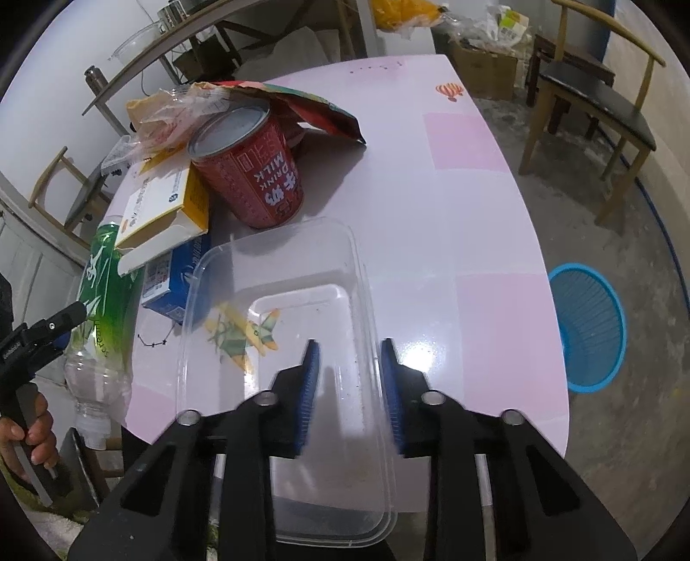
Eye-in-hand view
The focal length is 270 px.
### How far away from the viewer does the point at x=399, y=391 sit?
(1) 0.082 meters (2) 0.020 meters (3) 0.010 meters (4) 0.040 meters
(1)

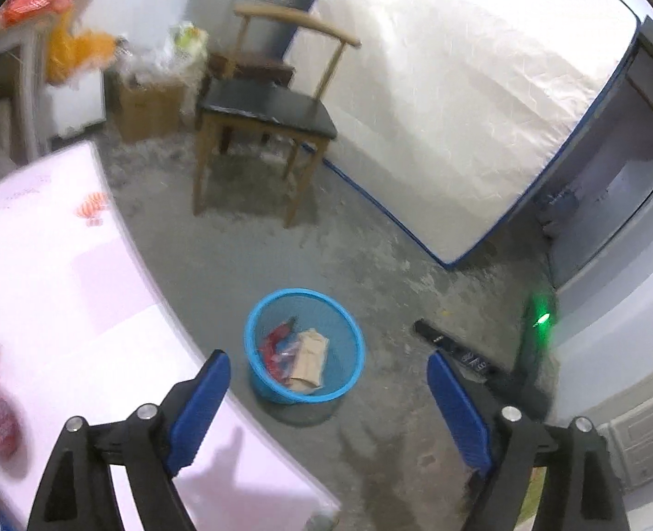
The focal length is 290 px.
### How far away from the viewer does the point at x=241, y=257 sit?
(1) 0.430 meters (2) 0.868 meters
(2)

